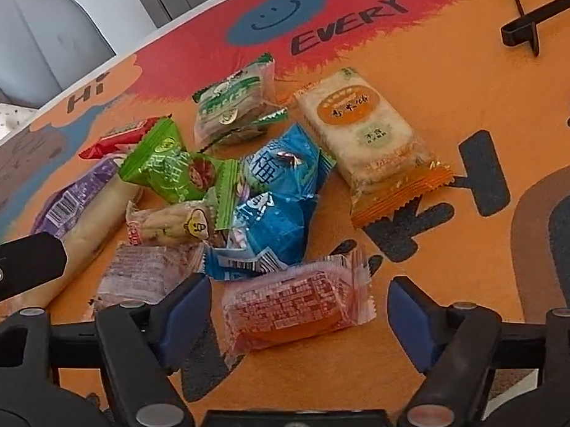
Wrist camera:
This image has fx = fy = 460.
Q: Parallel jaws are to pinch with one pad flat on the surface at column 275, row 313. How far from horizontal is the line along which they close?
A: About 35°
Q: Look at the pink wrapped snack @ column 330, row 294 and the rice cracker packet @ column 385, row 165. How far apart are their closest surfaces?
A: About 0.5 inches
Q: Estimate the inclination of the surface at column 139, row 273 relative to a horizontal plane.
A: About 8°
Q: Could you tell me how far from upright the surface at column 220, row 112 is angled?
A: About 84°
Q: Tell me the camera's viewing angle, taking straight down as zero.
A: About 45°
